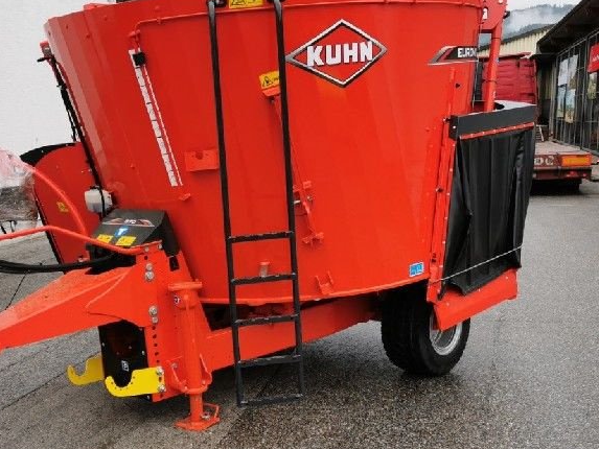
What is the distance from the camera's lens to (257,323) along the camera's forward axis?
434 centimetres

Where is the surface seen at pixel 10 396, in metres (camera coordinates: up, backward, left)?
(-1.13, -4.93, 1.90)

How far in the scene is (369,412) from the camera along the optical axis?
466 centimetres

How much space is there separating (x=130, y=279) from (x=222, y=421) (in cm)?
106

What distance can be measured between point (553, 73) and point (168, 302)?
127ft

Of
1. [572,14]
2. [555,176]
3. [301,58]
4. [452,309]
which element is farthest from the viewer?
[572,14]

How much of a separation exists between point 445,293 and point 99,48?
253 cm

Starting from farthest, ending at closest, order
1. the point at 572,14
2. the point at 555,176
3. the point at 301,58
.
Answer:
the point at 572,14 > the point at 555,176 > the point at 301,58

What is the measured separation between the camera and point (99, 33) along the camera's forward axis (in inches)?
162

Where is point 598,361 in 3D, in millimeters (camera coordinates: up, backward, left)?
(-962, -5634, -2063)

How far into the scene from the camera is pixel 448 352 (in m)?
5.36

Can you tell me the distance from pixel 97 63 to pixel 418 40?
5.66 feet

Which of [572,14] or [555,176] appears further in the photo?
[572,14]

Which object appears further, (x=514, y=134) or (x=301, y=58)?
(x=514, y=134)

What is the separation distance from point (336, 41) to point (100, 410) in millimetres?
2557

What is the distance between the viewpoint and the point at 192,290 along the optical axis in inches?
166

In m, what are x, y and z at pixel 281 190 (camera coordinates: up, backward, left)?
(0.18, -4.18, 0.10)

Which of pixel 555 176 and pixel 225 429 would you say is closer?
pixel 225 429

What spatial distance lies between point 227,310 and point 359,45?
1732 mm

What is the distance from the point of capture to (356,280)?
444cm

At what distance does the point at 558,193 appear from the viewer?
685 inches

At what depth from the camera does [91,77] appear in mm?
4280

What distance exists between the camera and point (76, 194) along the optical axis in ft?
16.6
